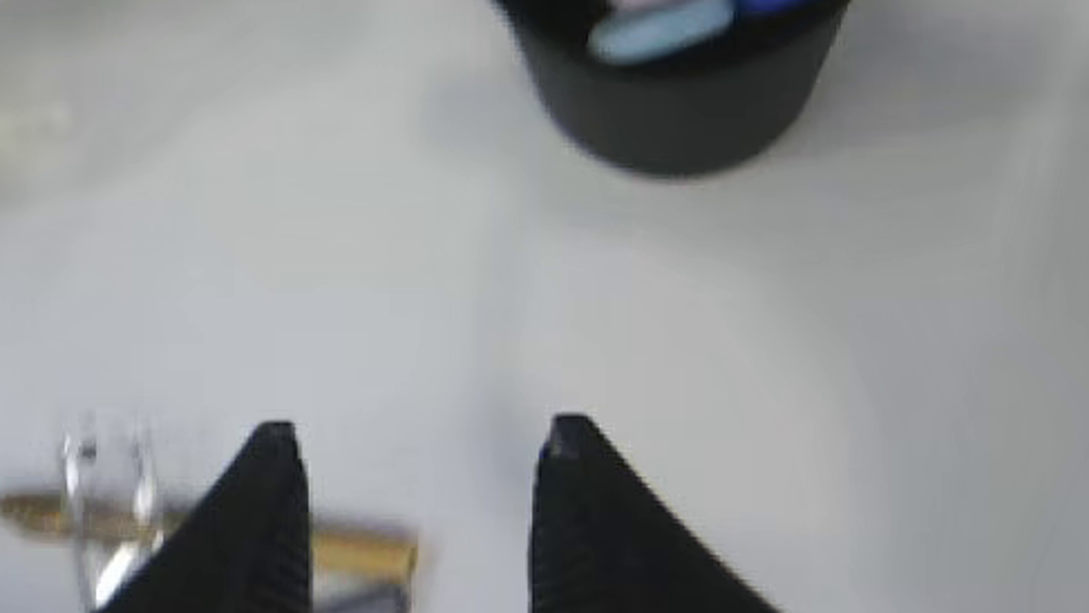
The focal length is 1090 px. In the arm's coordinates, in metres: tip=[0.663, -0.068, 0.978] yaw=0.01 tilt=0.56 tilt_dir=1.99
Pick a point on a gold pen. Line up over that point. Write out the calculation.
Gold pen: at (341, 551)
Going straight down, the gripper lands at: (566, 367)
Error right in the image ≈ -0.060 m
Error up in the image ≈ -0.048 m
Image right, in the arm's axes = (cos(yaw), sin(yaw)) = (cos(0.01), sin(0.01)) = (1.000, 0.010)
Image up, in the arm's axes = (-sin(yaw), cos(yaw)) = (-0.010, 1.000)
Move = error right × image right + error up × image up = -0.060 × (1.000, 0.010) + (-0.048) × (-0.010, 1.000) = (-0.060, -0.049) m
Goal = tip + move = (0.663, -0.068) + (-0.060, -0.049) = (0.603, -0.117) m
Length of the move = √((-0.060)² + (-0.049)²) = 0.077 m
Lined up before the move (within 0.02 m)? 0.077 ≥ 0.02, so no
